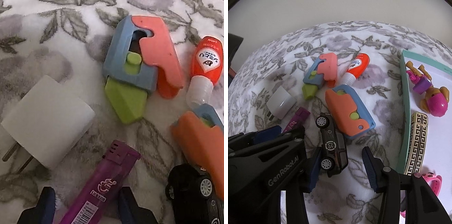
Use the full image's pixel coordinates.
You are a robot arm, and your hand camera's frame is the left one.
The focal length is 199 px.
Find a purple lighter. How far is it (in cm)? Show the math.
Location: (95, 200)
Endpoints: (80, 191), (105, 209)
Size in pixels = √((105 - 80)² + (209 - 191)²) = 31 px
Physical size ≈ 1.9 cm
Depth = focal length × physical size / size in pixels = 199 × 1.9 / 31 = 12.2 cm
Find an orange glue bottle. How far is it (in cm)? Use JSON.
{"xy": [207, 65], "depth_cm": 12.7}
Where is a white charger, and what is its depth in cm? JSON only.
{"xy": [50, 126], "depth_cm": 10.9}
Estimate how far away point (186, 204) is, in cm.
10.5
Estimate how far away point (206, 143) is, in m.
0.110
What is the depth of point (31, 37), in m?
0.152
